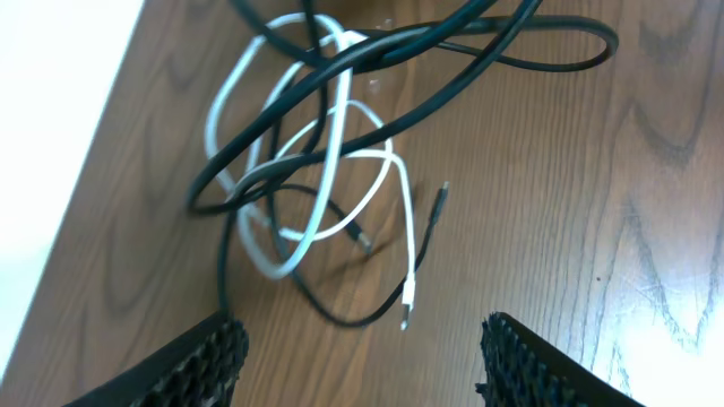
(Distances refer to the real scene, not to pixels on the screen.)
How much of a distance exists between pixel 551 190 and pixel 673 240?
9.2cm

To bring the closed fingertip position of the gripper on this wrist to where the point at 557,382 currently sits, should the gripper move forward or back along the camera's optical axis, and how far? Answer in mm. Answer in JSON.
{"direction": "back", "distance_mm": 32}

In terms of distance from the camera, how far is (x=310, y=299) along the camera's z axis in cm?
31.8

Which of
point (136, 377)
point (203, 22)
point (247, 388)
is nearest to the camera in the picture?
point (136, 377)

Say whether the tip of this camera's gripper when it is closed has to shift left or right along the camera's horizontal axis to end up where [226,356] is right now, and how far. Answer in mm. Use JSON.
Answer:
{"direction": "left", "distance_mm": 33}

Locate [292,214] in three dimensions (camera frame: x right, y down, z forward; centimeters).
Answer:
(-6.6, 1.0, 34.0)

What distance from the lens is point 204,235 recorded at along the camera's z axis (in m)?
0.352

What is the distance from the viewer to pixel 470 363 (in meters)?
0.282

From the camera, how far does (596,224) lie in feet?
0.941

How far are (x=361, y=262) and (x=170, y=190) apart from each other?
21.3cm

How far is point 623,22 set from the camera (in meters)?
0.320

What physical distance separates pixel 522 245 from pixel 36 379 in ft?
1.532

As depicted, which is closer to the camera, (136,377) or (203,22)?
(136,377)

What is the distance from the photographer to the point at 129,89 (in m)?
0.414

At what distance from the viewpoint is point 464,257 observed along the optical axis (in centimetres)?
30.1

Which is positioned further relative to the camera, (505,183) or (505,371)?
(505,183)

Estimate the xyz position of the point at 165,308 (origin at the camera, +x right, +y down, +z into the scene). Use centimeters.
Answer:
(-18.7, 9.8, 34.3)

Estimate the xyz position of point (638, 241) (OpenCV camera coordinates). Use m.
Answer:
(0.210, 0.029, 0.278)

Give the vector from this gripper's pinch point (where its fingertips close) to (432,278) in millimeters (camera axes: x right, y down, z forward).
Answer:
(57, 28, 207)

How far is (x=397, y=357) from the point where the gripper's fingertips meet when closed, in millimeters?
219

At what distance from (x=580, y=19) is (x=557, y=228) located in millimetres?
190

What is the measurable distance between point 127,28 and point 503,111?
0.436m

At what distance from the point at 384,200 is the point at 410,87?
4.40 inches

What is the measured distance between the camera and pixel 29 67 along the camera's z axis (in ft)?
1.123

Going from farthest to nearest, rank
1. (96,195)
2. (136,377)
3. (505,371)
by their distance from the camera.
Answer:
(96,195)
(505,371)
(136,377)

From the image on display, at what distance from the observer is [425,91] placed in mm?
342
